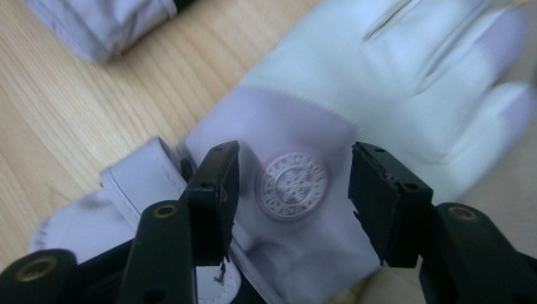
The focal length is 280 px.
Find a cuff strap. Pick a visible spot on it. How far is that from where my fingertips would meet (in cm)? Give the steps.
Where the fingertips would meet: at (289, 172), depth ≈ 11.2 cm
Cuff strap: at (137, 183), depth ≈ 10.5 cm
Forward = object depth - fingertip depth = 10.5 - 11.2 = -0.7 cm
Right of the fingertips ≈ -5.9 cm
Down from the fingertips ≈ 0.3 cm
Total distance = sqrt(forward^2 + right^2 + down^2) = sqrt((-0.7)^2 + (-5.9)^2 + 0.3^2) = 5.9 cm
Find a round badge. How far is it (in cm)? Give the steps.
Location: (291, 185)
Edges: (287, 219), (299, 152)
Size in the image = sqrt((299 - 287)^2 + (219 - 152)^2) = 68 px
Actual size ≈ 3.1 cm
Depth = focal length * actual size / size in the image = 280 * 3.1 / 68 = 12.8 cm
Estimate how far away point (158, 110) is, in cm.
15.9
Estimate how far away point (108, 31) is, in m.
0.144
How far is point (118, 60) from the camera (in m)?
0.164
